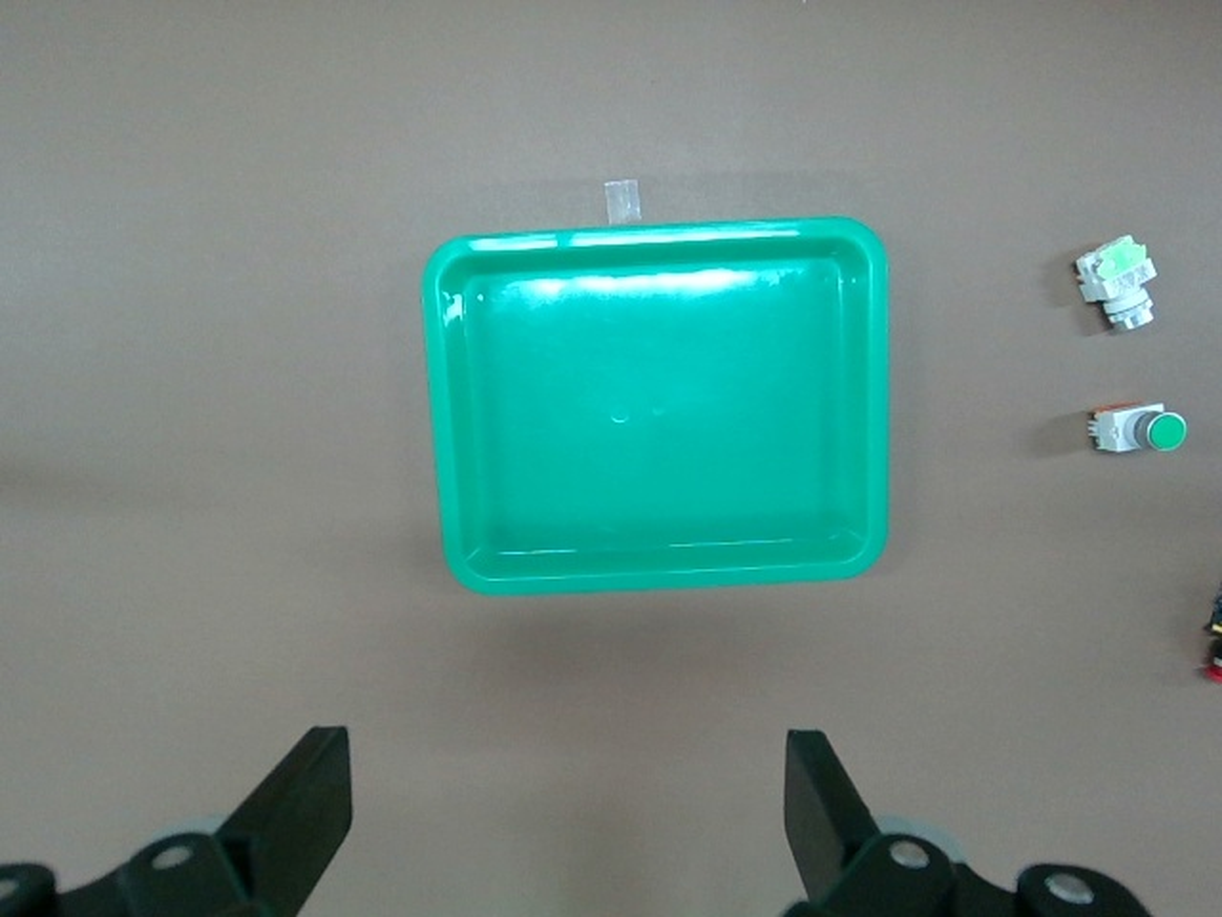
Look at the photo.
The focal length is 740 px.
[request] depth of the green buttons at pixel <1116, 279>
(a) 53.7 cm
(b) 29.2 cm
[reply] a
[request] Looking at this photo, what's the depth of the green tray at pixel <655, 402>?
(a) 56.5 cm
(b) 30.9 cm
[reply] a
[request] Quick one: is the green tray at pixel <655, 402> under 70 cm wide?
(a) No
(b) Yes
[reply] b
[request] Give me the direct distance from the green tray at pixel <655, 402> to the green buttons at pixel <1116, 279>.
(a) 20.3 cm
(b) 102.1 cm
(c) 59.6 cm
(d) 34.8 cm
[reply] d
